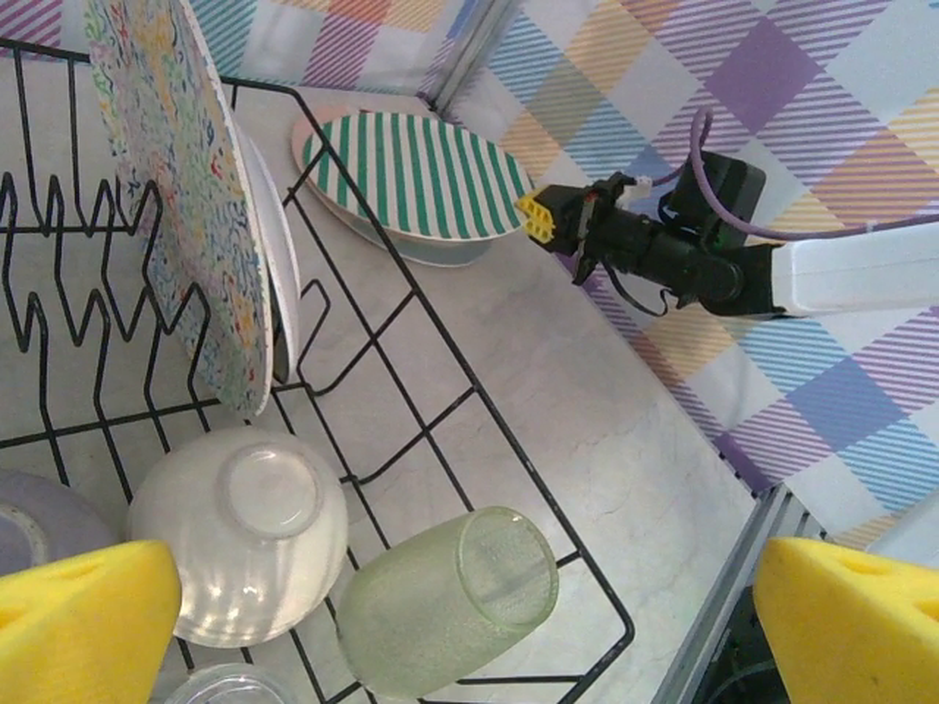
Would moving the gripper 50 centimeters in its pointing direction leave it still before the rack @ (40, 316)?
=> no
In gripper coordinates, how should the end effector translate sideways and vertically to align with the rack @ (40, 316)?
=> 23.4 centimeters left, 4.8 centimeters down
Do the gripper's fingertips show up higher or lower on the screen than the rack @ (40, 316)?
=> lower
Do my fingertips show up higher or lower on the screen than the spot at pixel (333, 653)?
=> higher
